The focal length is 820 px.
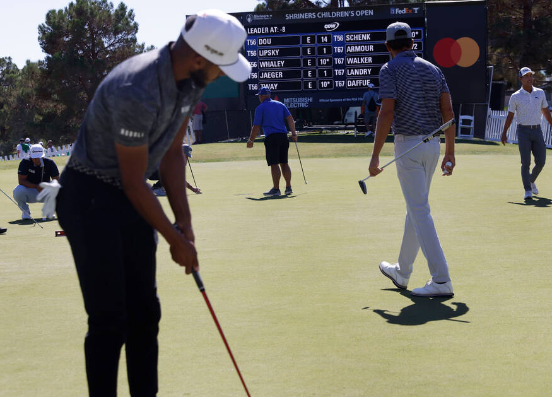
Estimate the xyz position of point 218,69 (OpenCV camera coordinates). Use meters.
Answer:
(-0.24, -0.54, 3.49)

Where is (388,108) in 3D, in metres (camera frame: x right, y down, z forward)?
(0.96, -0.76, 6.99)

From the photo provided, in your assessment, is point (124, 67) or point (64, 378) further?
point (64, 378)

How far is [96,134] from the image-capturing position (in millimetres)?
3503

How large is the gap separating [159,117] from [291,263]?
5351 millimetres

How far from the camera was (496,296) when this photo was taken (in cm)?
680

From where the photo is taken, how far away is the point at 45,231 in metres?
12.1

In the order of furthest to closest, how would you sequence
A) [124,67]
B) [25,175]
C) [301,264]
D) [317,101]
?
[317,101]
[25,175]
[301,264]
[124,67]

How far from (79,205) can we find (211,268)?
16.6ft

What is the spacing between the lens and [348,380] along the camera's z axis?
185 inches

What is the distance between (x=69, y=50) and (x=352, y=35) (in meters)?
45.8

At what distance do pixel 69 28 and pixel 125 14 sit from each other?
6.23 metres

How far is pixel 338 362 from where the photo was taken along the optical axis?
5.07m

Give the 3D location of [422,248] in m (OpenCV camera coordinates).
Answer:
(1.22, 0.41, 6.83)

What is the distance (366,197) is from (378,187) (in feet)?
5.69

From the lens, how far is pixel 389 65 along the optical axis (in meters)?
7.06

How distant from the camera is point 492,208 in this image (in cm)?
1266

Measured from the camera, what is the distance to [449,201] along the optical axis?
539 inches

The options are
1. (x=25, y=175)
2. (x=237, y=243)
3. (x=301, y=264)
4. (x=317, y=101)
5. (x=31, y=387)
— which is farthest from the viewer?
(x=317, y=101)

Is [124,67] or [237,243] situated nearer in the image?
[124,67]

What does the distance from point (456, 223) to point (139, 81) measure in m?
8.37

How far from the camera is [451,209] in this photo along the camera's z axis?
12.6m

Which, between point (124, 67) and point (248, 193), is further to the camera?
point (248, 193)
